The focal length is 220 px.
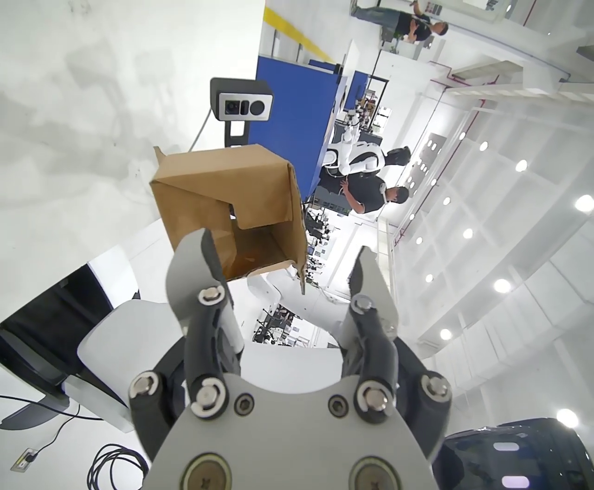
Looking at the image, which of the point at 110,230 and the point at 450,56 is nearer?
the point at 110,230

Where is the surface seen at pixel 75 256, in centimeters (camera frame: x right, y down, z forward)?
(-28.0, 0.8, 27.6)

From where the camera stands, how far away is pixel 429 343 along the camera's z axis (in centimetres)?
571.5

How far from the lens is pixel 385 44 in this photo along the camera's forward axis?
5.42 meters

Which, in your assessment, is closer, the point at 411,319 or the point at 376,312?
the point at 376,312

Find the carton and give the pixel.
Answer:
(227, 208)

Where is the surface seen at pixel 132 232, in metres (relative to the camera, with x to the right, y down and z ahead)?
(-0.254, -0.029, 0.353)

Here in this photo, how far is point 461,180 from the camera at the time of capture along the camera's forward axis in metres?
5.56

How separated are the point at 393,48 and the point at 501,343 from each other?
7.25m

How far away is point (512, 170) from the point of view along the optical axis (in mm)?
4290

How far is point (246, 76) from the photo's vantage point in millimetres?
482

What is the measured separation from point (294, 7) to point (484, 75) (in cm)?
618.7

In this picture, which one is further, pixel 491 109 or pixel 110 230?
pixel 491 109

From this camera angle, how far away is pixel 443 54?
509.6cm

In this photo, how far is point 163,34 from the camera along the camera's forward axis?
0.27 meters

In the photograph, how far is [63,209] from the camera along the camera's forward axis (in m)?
0.24

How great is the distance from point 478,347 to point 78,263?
5.99 meters

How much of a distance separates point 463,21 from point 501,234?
4127mm
